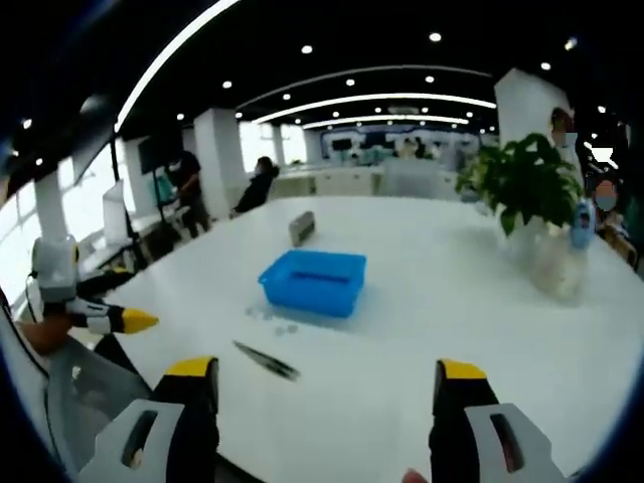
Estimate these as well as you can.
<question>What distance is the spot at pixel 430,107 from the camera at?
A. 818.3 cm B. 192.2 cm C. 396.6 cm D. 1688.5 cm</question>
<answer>C</answer>
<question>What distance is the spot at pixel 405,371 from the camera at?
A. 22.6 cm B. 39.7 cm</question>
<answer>A</answer>
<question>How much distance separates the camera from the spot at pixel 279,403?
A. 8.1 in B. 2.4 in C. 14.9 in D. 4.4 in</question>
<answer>A</answer>
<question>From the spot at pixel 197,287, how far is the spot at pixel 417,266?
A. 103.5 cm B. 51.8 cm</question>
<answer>B</answer>
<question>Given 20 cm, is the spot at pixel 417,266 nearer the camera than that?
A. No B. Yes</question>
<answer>A</answer>
